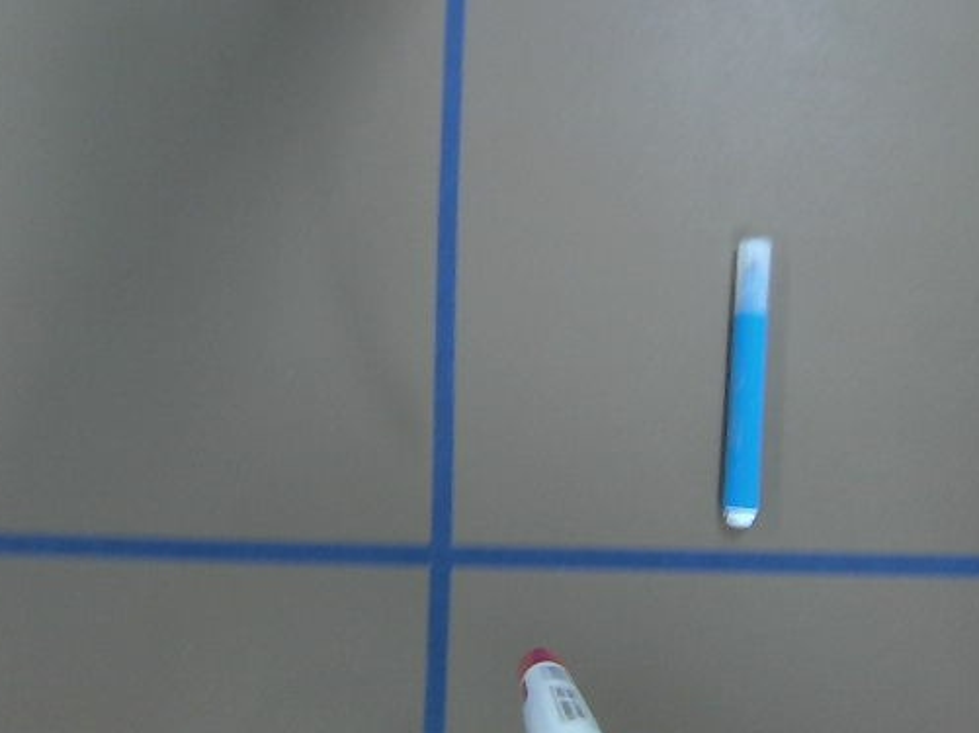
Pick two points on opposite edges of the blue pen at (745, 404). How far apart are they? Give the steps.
True size ≈ 14.0 cm
Opposite edges: (740, 528), (752, 239)
Size in the image = √((752 − 740)² + (528 − 239)²) = 289 px
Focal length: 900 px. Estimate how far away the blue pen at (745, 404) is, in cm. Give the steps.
Distance from the camera = focal length × true size / size in the image = 900 × 14.0 / 289 = 43.6 cm
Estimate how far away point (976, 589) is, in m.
0.42
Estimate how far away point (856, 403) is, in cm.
44.1
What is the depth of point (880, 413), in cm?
43.9
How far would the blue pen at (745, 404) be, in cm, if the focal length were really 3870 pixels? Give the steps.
Distance from the camera = focal length × true size / size in the image = 3870 × 14.0 / 289 = 187.5 cm
